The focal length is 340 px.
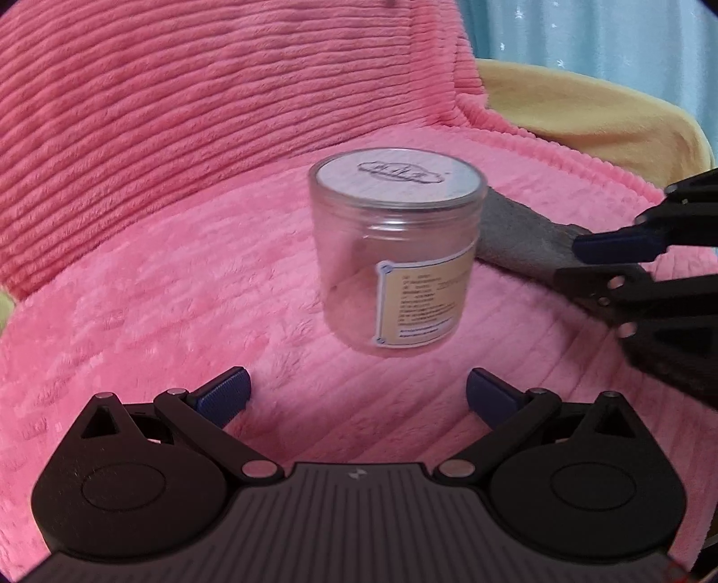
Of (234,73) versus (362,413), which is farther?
(234,73)

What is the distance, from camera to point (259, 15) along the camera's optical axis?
298mm

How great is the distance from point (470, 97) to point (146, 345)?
0.61 metres

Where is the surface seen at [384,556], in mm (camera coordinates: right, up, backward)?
(3, -40, -42)

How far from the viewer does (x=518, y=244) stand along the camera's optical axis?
23.8cm

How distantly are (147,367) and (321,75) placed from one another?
0.42 m

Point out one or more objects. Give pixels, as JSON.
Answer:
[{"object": "clear lidded plastic jar", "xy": [397, 256]}]

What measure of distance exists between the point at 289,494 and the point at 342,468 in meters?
0.01

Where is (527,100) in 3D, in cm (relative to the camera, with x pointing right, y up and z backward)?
(28.4, 34.5, -48.9)

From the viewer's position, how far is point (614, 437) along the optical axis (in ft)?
0.20

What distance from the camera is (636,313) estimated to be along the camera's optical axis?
0.443ft

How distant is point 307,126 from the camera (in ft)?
1.39

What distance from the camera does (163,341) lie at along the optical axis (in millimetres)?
191

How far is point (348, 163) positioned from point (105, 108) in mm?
285

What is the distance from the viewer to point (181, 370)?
0.17m

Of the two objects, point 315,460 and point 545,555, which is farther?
point 315,460

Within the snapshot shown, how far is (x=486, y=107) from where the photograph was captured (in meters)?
0.53

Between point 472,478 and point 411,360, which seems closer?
point 472,478
